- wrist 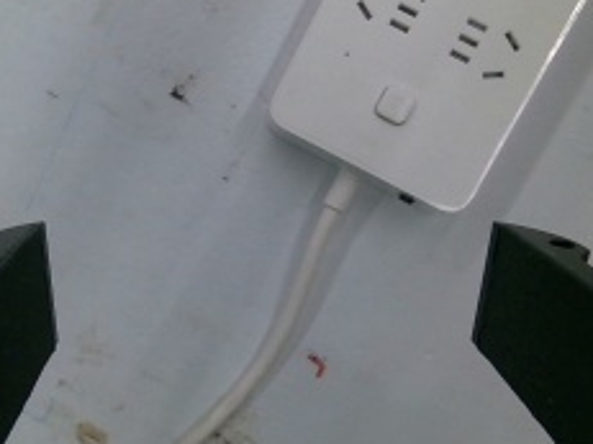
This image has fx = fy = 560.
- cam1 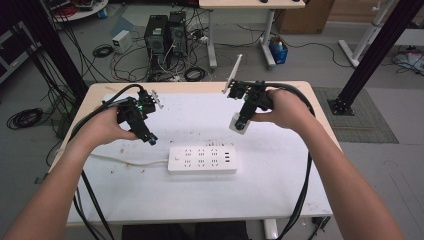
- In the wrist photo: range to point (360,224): 0.251 meters
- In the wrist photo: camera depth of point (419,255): 0.253 meters
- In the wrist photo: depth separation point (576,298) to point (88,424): 0.162 meters
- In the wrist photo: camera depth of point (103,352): 0.249 meters
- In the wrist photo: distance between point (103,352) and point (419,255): 0.150 meters
